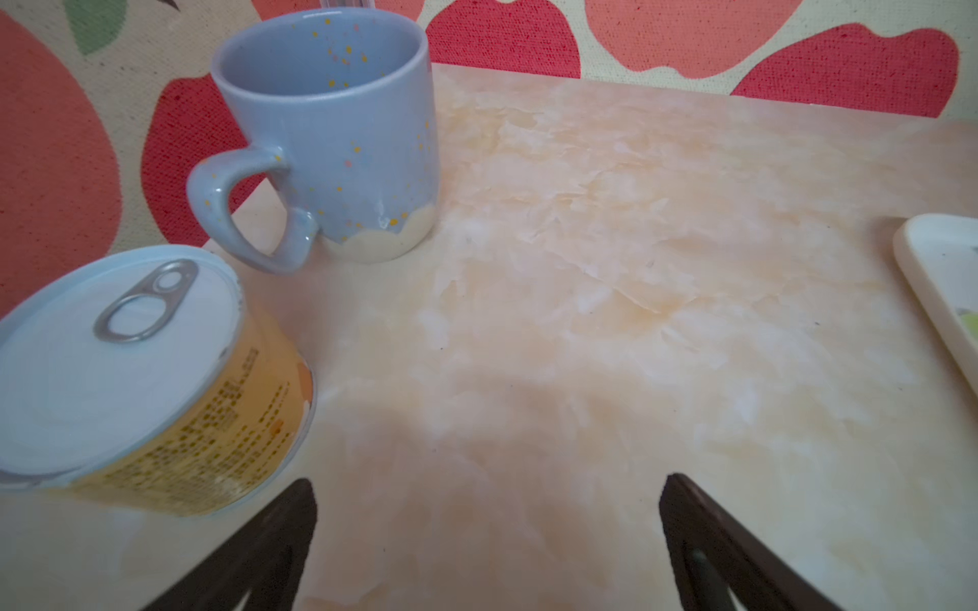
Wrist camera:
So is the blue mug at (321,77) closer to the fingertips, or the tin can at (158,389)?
Looks like the tin can.
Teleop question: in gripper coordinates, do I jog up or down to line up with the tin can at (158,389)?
Go up.
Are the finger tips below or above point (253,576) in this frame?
The finger tips appear above point (253,576) in the frame.
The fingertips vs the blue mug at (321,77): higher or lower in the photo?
The fingertips are lower in the photo.
